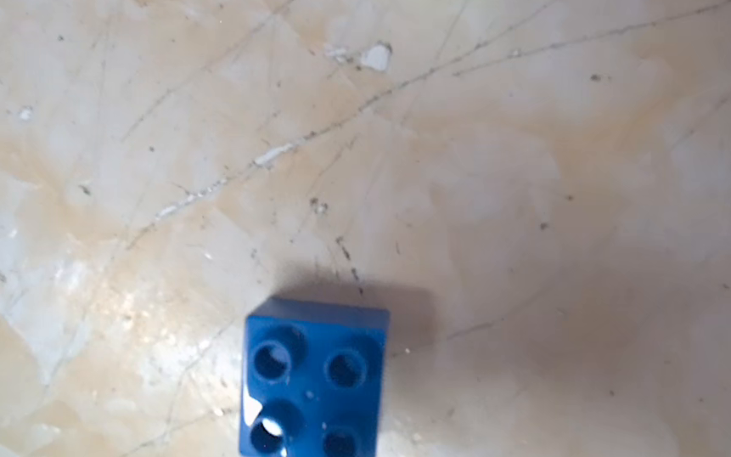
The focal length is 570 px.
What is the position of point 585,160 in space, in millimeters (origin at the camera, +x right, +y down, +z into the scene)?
(52, -15, 138)

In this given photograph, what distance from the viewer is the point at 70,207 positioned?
0.484 ft

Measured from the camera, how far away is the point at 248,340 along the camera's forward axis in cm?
12.6

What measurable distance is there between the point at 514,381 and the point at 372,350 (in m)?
0.04

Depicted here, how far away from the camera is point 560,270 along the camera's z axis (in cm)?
14.0

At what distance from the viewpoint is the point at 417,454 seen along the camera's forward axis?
0.478ft

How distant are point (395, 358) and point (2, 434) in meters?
0.11

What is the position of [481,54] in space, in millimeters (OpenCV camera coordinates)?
(27, -37, 138)

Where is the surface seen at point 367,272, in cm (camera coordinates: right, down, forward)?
(0.1, 1.1, 14.3)

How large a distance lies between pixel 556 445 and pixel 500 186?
0.06 meters

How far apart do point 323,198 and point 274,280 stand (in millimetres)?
23

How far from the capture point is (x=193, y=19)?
142mm

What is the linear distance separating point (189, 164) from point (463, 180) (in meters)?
0.07

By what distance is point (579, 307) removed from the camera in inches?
5.52

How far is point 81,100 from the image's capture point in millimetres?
145

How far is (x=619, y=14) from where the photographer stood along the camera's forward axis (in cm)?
13.5

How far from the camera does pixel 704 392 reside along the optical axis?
0.457 feet
